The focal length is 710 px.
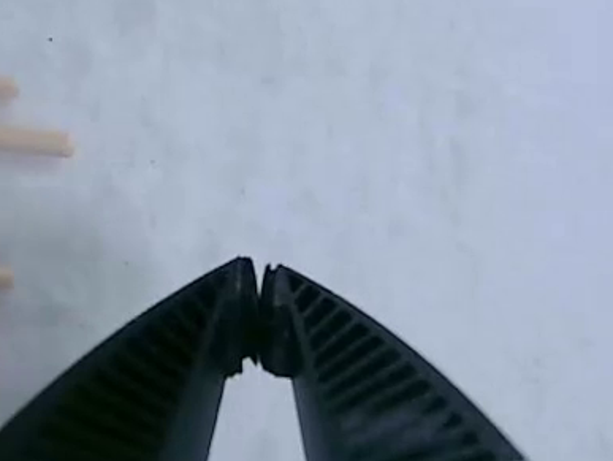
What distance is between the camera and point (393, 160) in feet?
0.640

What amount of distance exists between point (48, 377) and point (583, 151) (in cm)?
16.3

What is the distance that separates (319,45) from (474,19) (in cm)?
5.5

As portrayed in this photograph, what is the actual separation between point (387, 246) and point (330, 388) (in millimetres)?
91

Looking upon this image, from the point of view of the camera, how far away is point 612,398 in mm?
197

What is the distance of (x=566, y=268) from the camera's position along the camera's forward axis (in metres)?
0.204

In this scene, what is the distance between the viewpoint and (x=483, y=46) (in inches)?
8.55

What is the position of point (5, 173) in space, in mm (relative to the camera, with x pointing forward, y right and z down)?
(160, -67, -13)

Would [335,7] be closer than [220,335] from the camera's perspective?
No

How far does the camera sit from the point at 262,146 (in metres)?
0.183

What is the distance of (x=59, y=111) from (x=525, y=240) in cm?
12.9

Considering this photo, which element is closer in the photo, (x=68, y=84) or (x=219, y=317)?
(x=219, y=317)

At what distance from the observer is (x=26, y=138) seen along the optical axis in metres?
0.161

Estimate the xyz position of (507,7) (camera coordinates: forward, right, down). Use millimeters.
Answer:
(225, 65, -72)

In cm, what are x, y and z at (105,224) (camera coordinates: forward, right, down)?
(16.5, -4.6, -0.2)

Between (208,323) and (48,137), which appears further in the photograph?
(48,137)

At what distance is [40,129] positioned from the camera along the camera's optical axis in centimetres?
16.6

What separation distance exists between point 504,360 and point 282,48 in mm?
102

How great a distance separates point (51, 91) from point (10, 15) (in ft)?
0.072

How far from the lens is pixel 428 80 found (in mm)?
207

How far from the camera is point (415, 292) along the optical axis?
0.611ft
